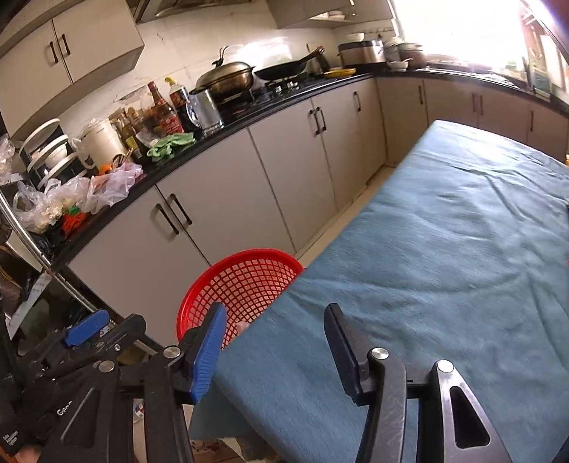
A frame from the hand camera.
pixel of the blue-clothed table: (448, 251)
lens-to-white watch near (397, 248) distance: not in frame
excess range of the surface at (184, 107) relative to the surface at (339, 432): 65.8 centimetres
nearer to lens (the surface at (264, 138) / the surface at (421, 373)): the surface at (421, 373)
